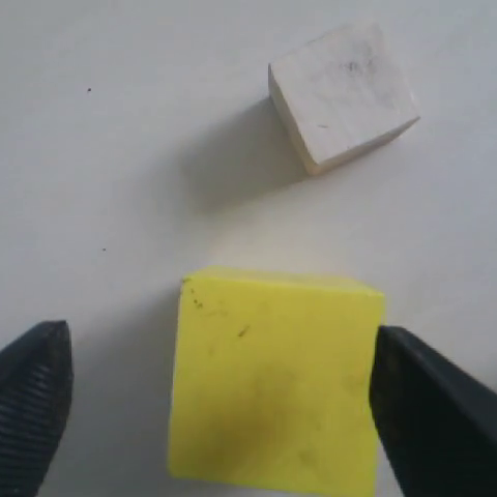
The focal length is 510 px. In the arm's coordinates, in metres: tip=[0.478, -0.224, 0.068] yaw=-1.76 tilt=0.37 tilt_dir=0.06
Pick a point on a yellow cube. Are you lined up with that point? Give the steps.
Yellow cube: pixel (270, 413)
Spot straight below the gripper: (236, 335)
Error right in the image ≈ 0.009 m
Error up in the image ≈ -0.022 m
Image right, in the arm's axes = (cos(yaw), sin(yaw)) = (cos(-1.76), sin(-1.76)) = (-0.188, -0.982)
Image up, in the arm's axes = (-sin(yaw), cos(yaw)) = (0.982, -0.188)
Move = error right * image right + error up * image up = 0.009 * (-0.188, -0.982) + (-0.022) * (0.982, -0.188) = (-0.023, -0.005) m
Target = tip + move = (0.478, -0.224) + (-0.023, -0.005) = (0.455, -0.229) m
Length of the move = sqrt((-0.023)^2 + (-0.005)^2) = 0.024 m
Lined up (within 0.02 m)? 0.024 >= 0.02, so no
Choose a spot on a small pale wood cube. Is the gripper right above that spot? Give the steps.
Small pale wood cube: pixel (340, 92)
Spot straight below the gripper: (236, 335)
Error right in the image ≈ 0.032 m
Error up in the image ≈ 0.075 m
Image right, in the arm's axes = (cos(yaw), sin(yaw)) = (cos(-1.76), sin(-1.76)) = (-0.188, -0.982)
Image up, in the arm's axes = (-sin(yaw), cos(yaw)) = (0.982, -0.188)
Move = error right * image right + error up * image up = 0.032 * (-0.188, -0.982) + 0.075 * (0.982, -0.188) = (0.068, -0.046) m
Target = tip + move = (0.478, -0.224) + (0.068, -0.046) = (0.546, -0.270) m
Length of the move = sqrt(0.068^2 + (-0.046)^2) = 0.082 m
Lined up (within 0.02 m)? 0.082 >= 0.02, so no
